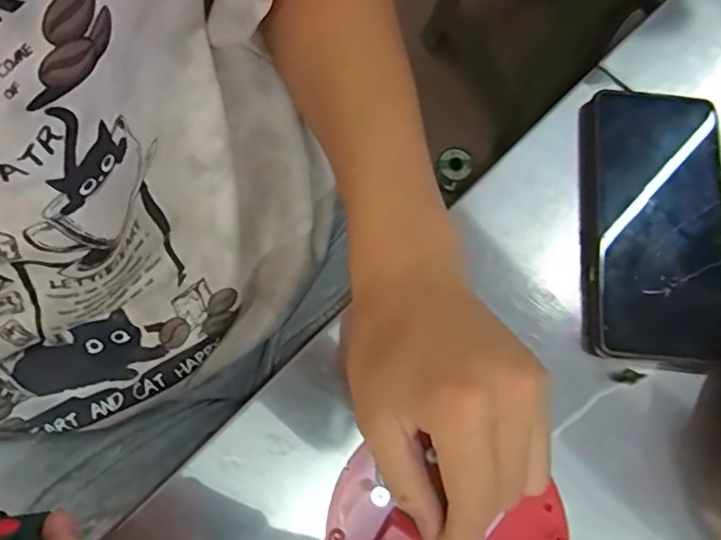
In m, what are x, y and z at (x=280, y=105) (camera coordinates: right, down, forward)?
(-0.055, -0.114, 0.391)

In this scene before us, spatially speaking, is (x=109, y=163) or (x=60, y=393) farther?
(x=60, y=393)

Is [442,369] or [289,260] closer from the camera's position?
[442,369]

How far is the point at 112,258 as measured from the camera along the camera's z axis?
304 millimetres

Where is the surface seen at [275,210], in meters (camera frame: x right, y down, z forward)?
(-0.060, -0.042, 0.400)

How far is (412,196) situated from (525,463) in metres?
0.136

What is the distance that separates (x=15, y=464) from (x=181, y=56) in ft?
0.988

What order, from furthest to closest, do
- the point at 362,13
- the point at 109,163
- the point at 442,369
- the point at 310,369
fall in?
the point at 310,369 > the point at 362,13 > the point at 109,163 > the point at 442,369

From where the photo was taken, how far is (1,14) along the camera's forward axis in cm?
18.4

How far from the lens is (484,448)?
21.7 centimetres

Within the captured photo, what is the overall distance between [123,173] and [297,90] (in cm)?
11.4

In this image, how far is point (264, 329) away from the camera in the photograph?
41.8cm

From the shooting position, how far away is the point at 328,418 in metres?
0.505

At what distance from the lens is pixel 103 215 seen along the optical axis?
28.3 cm

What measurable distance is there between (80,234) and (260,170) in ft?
0.491

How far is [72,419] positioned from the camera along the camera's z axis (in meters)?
0.384

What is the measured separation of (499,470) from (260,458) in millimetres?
323

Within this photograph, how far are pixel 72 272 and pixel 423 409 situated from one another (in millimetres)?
193

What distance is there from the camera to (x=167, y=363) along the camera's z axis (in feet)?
1.257

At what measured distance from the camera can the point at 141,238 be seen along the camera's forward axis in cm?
33.1

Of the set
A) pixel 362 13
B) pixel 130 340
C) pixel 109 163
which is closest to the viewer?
pixel 109 163

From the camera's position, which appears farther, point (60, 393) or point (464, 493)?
point (60, 393)

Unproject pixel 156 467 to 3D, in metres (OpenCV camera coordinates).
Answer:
(-0.147, 0.143, 0.411)
